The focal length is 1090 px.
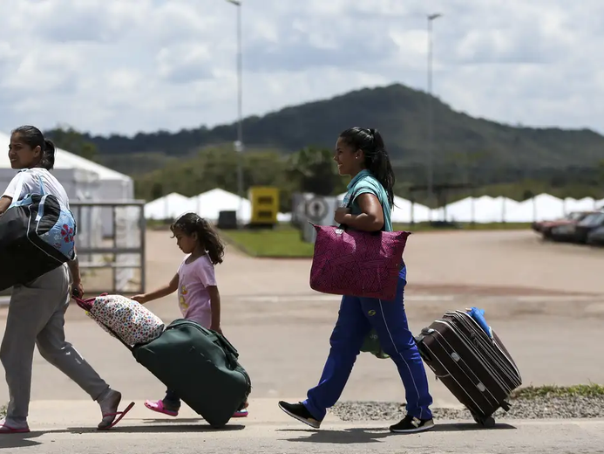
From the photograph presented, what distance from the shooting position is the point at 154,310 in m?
15.7

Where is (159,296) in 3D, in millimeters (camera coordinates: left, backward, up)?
(917, -7000, -447)

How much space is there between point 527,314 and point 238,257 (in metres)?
16.4

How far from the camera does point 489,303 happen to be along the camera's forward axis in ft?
55.9

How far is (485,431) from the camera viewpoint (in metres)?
6.33

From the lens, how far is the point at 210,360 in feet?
20.6

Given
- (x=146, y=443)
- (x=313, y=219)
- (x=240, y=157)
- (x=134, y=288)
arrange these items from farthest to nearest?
(x=240, y=157) → (x=313, y=219) → (x=134, y=288) → (x=146, y=443)

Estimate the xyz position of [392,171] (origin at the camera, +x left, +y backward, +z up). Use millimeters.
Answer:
(-540, -6482, 330)

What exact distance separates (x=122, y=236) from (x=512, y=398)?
44.1 feet

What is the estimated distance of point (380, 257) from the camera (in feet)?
19.7

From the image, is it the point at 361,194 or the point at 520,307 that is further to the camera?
the point at 520,307

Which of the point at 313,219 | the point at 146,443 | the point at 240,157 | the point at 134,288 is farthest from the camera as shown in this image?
the point at 240,157

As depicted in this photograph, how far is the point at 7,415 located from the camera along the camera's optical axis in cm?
622

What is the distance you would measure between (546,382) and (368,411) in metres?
2.26

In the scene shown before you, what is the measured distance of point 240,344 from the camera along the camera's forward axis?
11.9m

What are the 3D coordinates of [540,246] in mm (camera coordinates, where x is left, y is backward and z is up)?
(-8642, -39394, -710)

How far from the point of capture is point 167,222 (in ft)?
244

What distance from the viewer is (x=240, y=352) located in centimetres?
1130

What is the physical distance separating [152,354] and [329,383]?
1.03 metres

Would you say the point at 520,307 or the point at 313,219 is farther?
the point at 313,219

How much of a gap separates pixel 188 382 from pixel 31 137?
65.4 inches

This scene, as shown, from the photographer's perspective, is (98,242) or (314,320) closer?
(314,320)

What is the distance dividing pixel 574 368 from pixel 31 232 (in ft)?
19.3
